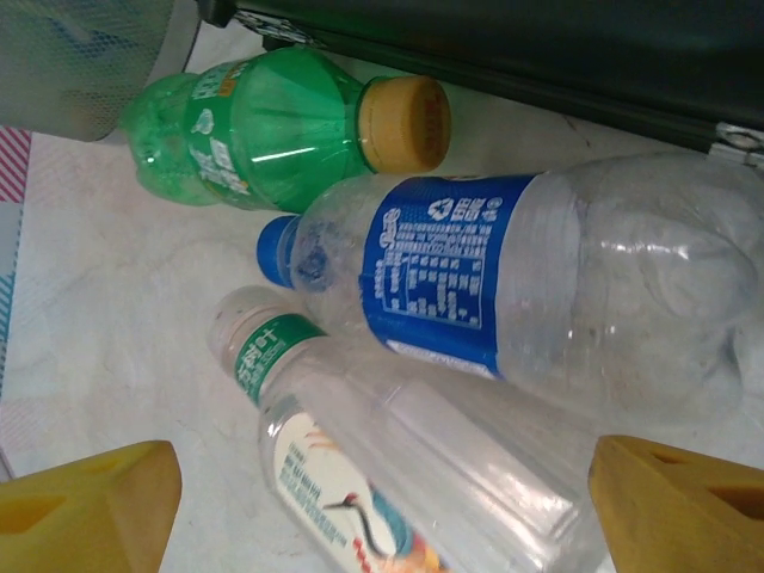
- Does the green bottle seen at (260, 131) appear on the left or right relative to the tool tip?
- With respect to the fingers, the green bottle seen at (260, 131) is located on the left.
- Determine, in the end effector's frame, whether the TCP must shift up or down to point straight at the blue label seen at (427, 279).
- In the gripper's frame, the vertical direction toward the blue label seen at (427, 279) is up.
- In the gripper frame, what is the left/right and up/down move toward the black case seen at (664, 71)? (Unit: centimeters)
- To center the black case seen at (664, 71) on the tool axis, the gripper moves 5.2 centimeters to the right and 7.1 centimeters up.
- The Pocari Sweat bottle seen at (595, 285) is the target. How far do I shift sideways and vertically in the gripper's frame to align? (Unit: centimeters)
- To line the gripper up with the Pocari Sweat bottle seen at (595, 285) in its own frame, it should move 4.5 centimeters to the right and 2.9 centimeters up.
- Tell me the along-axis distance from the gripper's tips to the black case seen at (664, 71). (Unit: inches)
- For the fingertips to be even with the black case seen at (664, 71), the arm must advance 1.1 inches.
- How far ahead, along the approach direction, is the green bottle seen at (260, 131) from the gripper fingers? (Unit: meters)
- The approach-axis offset between the TCP and the green bottle seen at (260, 131) is 0.104 meters.
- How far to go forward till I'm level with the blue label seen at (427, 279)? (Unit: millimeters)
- Counting only the direction the gripper points, the blue label seen at (427, 279) is ahead of the jaw tips by 40 millimeters.
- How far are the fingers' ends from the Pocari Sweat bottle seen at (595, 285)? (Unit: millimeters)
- The straight-line distance between the gripper tips and the Pocari Sweat bottle seen at (595, 285) is 58 millimeters.
